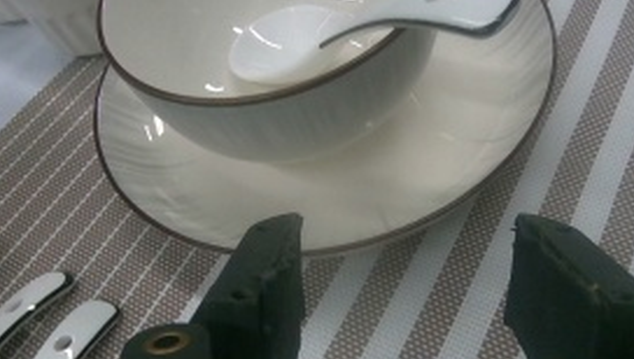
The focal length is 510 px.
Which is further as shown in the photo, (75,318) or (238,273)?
(75,318)

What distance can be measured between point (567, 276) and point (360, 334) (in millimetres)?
106

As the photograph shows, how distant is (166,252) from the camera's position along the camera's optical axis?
20.6 centimetres

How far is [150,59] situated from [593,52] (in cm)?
18.2

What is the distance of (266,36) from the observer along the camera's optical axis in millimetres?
215

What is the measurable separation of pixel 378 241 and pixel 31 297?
135 millimetres

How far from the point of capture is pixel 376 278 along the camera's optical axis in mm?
179

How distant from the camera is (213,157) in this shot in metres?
0.217

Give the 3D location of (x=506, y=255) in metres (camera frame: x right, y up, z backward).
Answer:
(0.067, -0.027, -0.173)

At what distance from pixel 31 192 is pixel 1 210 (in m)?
0.015

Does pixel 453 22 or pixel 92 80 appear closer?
pixel 453 22

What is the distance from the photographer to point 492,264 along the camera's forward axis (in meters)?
0.172

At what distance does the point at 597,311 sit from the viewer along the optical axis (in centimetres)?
6.5

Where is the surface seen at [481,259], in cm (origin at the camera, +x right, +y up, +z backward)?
(5.9, -2.9, -17.4)

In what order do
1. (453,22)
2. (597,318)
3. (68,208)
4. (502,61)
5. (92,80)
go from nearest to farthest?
1. (597,318)
2. (453,22)
3. (502,61)
4. (68,208)
5. (92,80)

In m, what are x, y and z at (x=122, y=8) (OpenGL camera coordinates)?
(-0.066, 0.058, -0.184)

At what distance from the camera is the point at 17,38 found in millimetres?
314

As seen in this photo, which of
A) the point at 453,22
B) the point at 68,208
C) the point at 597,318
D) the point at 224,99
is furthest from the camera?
the point at 68,208

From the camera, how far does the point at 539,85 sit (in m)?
0.175

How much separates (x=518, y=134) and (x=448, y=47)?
2.89 inches

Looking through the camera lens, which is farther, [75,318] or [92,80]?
[92,80]

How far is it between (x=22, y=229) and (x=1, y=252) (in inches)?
0.49

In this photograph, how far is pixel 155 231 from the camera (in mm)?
213
